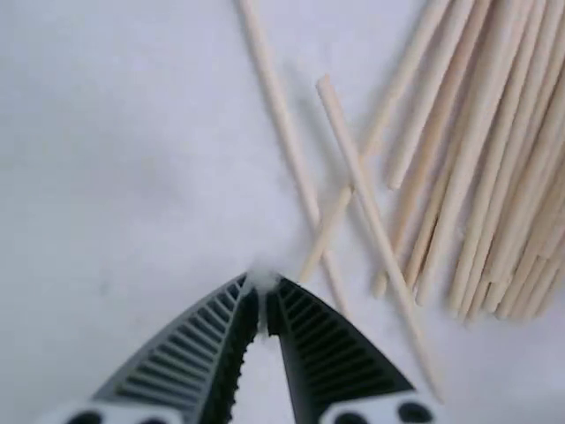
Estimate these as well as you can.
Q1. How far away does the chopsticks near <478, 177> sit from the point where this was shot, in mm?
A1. 164 millimeters

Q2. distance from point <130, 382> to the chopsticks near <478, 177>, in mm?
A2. 147 millimeters

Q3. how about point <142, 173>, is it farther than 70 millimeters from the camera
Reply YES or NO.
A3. YES

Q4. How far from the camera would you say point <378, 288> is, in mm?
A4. 190 millimeters

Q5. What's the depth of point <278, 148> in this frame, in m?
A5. 0.163 meters

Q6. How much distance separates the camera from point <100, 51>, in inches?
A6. 5.8 inches

